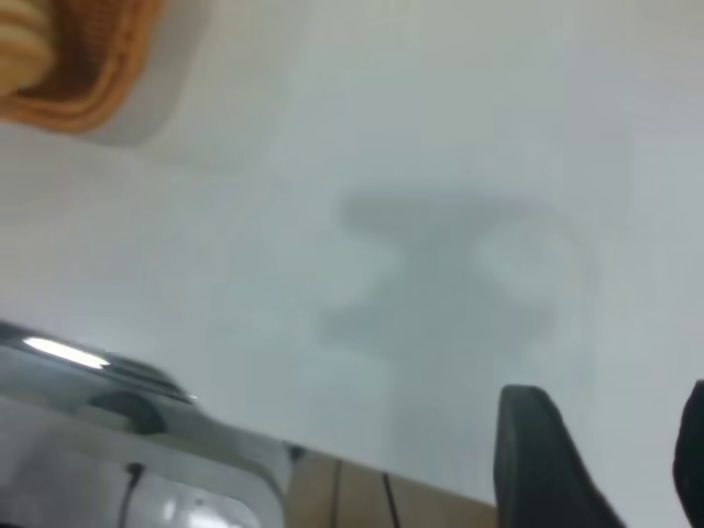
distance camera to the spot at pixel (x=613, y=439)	481 millimeters
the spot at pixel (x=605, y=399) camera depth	478 millimeters
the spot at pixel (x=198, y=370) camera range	466 millimeters
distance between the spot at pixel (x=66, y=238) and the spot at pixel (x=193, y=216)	85 millimeters
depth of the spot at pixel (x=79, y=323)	460 millimeters
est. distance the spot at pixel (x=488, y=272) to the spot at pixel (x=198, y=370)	213 millimeters
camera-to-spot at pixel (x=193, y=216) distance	455 millimeters
